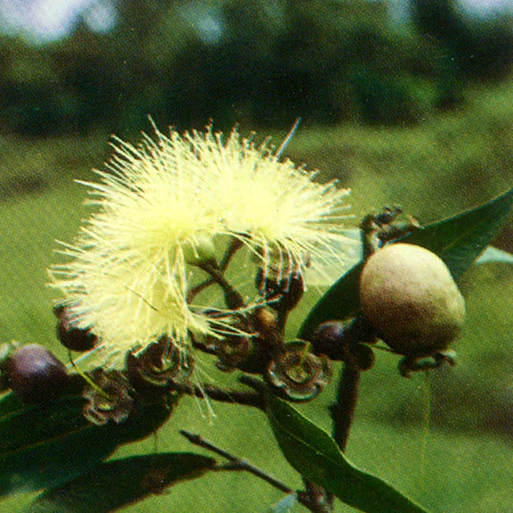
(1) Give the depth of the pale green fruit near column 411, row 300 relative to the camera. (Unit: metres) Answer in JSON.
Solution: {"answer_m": 0.296}
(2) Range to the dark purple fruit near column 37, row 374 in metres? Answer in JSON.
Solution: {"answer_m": 0.333}
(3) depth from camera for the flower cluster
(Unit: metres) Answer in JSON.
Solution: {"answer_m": 0.323}
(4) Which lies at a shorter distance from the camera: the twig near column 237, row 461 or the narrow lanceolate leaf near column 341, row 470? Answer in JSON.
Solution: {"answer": "narrow lanceolate leaf"}
